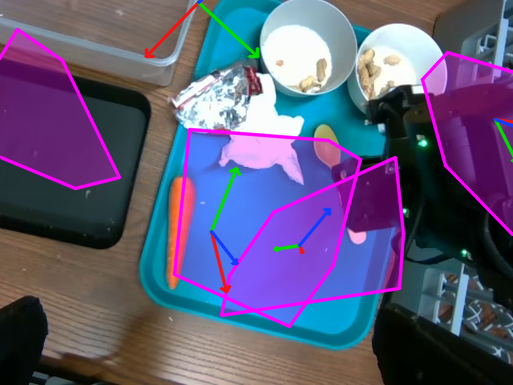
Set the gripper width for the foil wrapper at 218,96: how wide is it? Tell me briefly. 0.068 metres
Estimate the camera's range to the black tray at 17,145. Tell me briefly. 0.420 metres from the camera.
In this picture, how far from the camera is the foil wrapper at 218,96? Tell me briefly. Looks like 0.411 metres.
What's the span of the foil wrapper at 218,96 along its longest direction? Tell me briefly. around 0.106 metres
